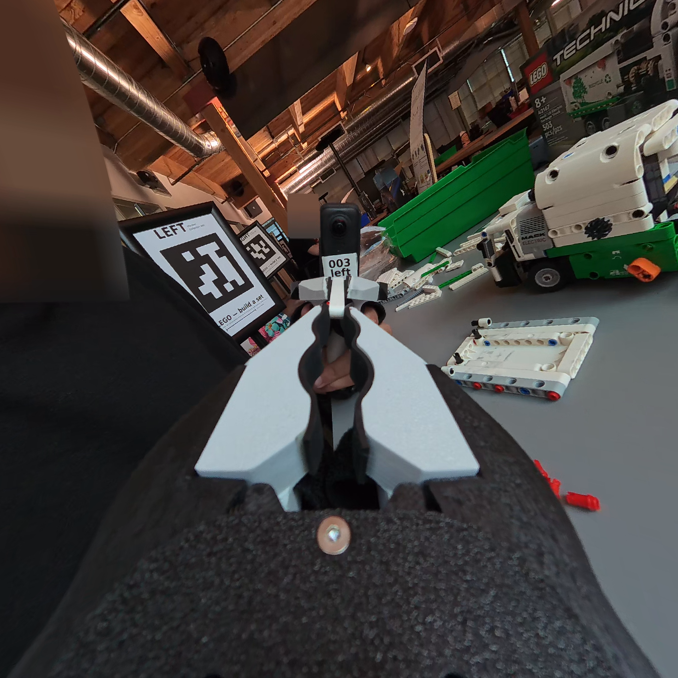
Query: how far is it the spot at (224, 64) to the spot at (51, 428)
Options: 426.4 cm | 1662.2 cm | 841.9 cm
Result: 426.4 cm
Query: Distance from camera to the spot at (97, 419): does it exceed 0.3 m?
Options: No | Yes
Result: No
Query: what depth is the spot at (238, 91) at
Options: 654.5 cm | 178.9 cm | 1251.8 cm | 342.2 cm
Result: 342.2 cm
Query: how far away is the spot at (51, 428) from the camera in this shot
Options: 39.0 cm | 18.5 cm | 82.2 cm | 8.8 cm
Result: 18.5 cm
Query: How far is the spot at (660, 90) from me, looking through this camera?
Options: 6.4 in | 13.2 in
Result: 13.2 in
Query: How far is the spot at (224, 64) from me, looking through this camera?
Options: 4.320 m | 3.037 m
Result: 3.037 m
